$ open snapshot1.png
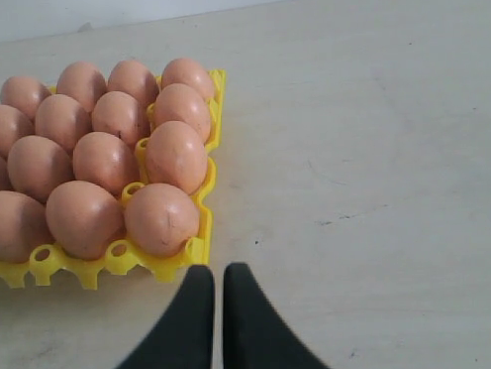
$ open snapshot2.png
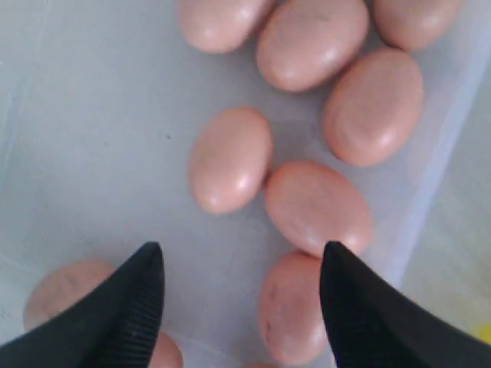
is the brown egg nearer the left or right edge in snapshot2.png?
right
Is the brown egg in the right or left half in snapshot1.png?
left
